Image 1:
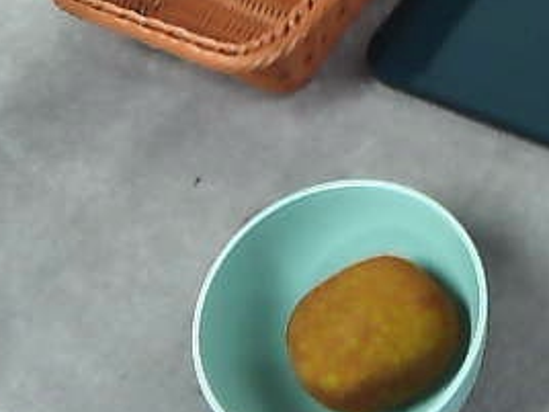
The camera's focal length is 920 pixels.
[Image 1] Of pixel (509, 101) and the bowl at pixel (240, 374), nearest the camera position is the bowl at pixel (240, 374).
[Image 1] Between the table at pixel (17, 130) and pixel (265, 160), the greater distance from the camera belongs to the table at pixel (17, 130).
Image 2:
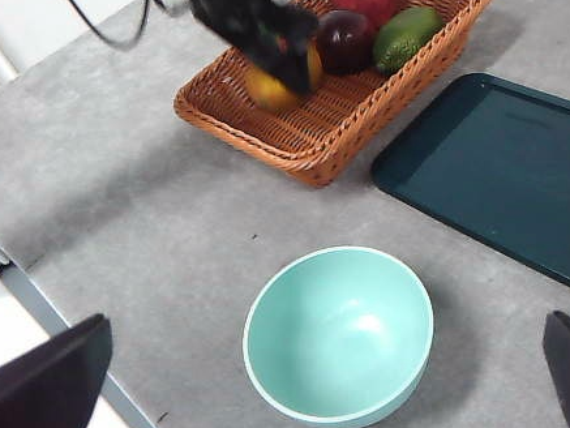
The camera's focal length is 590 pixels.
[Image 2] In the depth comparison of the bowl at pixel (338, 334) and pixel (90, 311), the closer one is the bowl at pixel (338, 334).
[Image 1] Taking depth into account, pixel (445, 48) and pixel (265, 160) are 11.4cm apart.
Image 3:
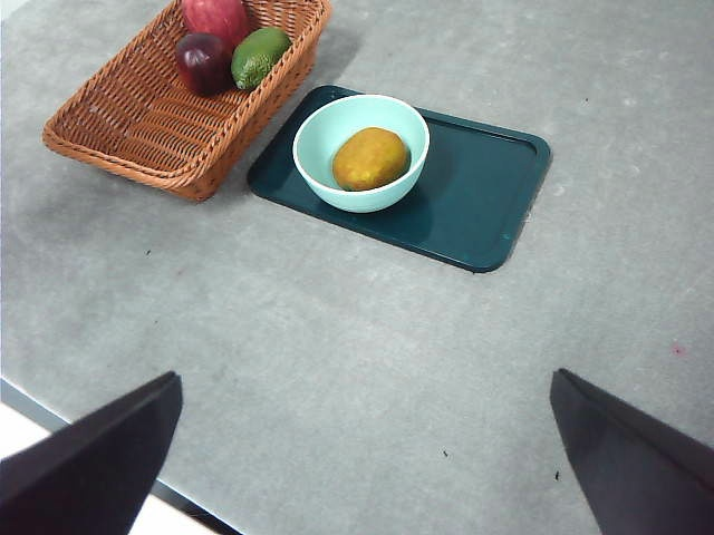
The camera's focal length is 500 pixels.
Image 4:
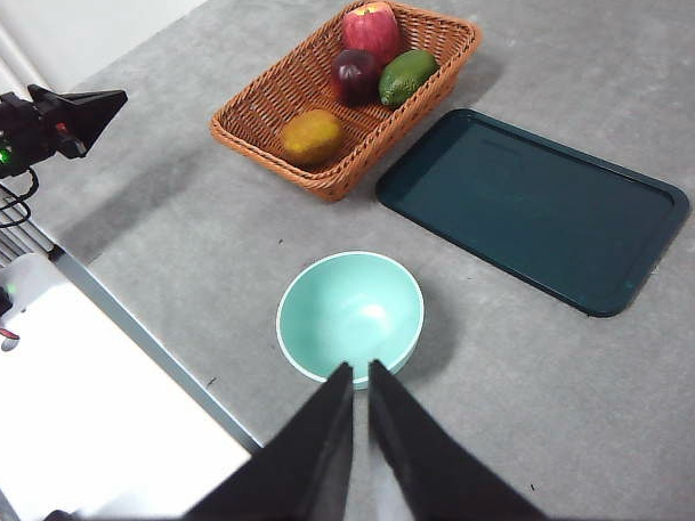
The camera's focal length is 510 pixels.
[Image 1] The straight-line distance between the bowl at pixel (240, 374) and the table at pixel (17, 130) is 26.1cm.
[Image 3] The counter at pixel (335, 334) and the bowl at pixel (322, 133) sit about 19.0cm from each other.
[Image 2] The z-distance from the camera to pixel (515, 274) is 41.1cm.
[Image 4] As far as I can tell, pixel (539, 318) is 43.6cm from the camera.
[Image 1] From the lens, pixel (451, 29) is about 49.3cm away.
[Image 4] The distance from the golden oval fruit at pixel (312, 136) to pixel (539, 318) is 28.9cm.
